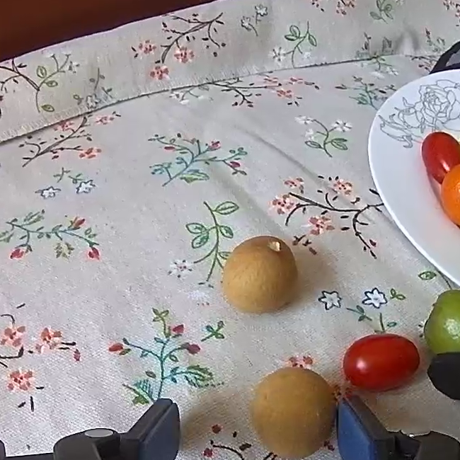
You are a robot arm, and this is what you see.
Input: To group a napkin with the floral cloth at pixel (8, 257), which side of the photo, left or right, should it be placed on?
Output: Left
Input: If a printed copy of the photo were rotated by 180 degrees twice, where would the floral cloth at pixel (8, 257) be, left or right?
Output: Left
